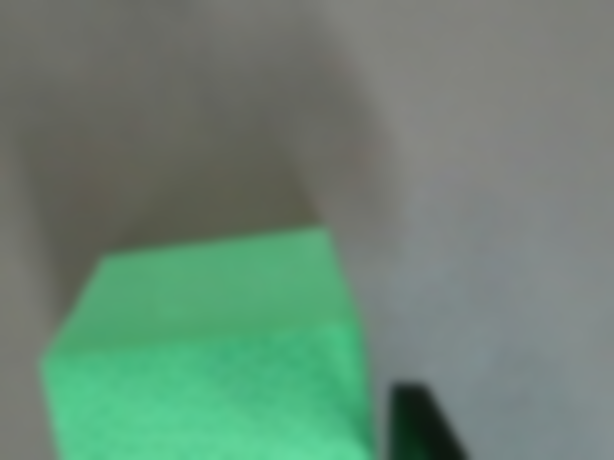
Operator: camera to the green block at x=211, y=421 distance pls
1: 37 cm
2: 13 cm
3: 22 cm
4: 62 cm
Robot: 2: 13 cm
